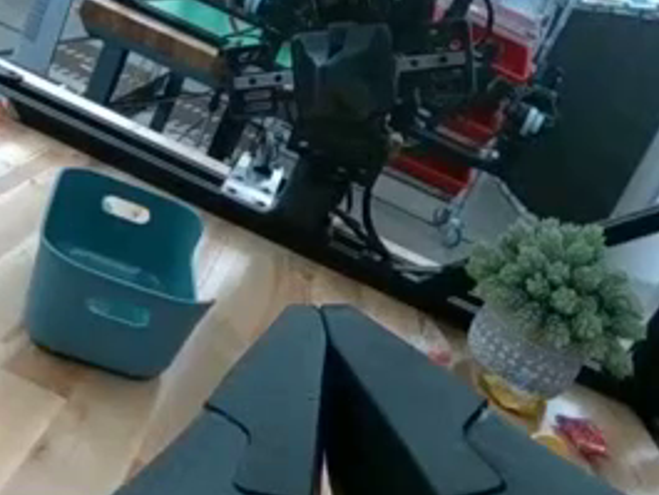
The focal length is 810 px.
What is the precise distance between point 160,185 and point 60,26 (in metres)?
2.78

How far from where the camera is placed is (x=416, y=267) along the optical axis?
78.3 cm

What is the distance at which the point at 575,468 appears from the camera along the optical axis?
6.7 centimetres

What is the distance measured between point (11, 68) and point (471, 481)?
865 mm

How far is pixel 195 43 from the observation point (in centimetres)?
177.1

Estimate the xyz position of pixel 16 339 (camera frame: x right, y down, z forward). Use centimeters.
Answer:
(-17.0, 5.0, 42.5)

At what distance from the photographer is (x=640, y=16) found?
203.14 inches

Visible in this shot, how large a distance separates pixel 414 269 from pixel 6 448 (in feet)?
1.61

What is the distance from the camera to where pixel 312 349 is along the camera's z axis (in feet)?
0.29

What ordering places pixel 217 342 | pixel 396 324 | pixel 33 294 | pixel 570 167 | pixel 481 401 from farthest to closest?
pixel 570 167, pixel 396 324, pixel 217 342, pixel 33 294, pixel 481 401

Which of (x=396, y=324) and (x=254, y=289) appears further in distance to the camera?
(x=396, y=324)

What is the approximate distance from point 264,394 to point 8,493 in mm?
295

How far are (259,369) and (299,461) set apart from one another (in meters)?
0.02

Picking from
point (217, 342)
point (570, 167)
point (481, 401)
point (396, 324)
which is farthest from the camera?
point (570, 167)

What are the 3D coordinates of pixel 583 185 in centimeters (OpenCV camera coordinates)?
(158.9, -40.0, 525.0)

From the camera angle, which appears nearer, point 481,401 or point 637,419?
point 481,401

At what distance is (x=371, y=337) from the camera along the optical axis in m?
0.09

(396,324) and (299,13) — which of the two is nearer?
(299,13)

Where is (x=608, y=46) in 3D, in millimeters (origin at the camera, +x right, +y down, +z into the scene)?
(1765, -1292, 5258)

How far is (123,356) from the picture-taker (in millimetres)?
433

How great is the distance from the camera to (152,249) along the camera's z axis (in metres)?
0.55

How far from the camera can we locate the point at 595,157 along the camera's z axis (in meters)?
5.23
